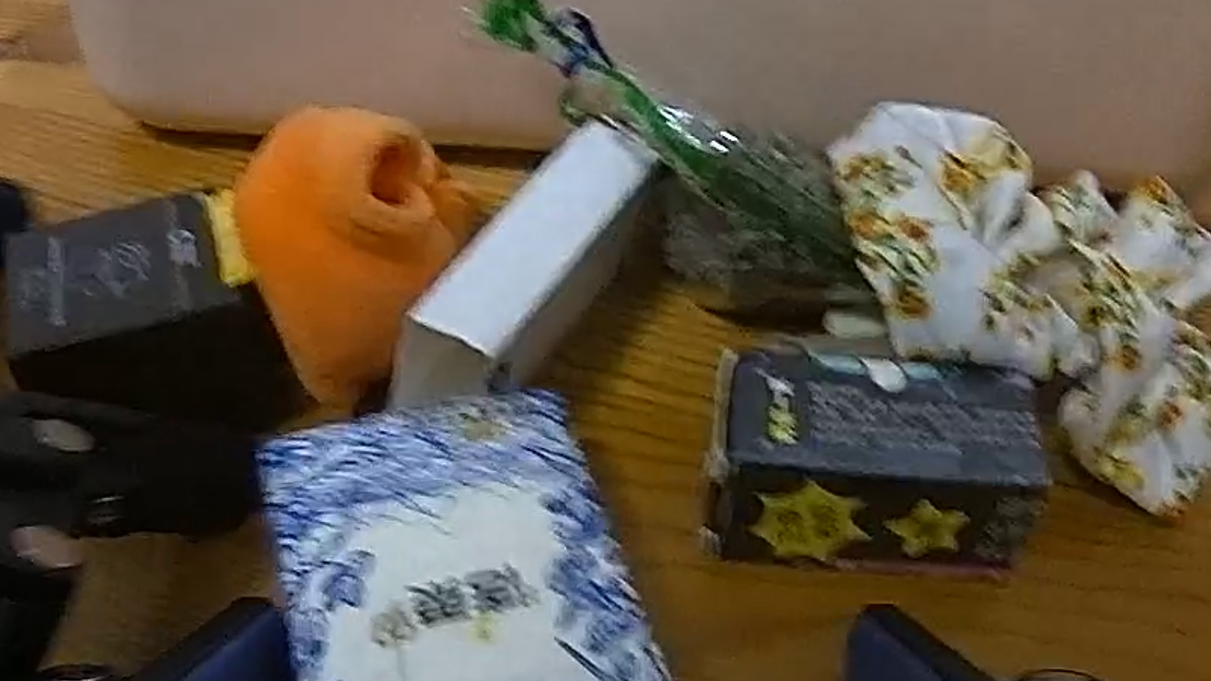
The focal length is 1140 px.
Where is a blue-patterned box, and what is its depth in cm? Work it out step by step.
Pixel: (463, 618)
Edge pixels: (290, 666), (634, 582)
Span in pixels = sqrt((634 - 290)**2 + (666 - 582)**2) = 354 px
True span ~ 4.6 cm
Distance = focal length * true span / span in pixels = 1140 * 4.6 / 354 = 14.8 cm
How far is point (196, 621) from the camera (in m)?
0.163
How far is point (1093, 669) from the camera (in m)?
0.161
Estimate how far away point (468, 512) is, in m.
0.152
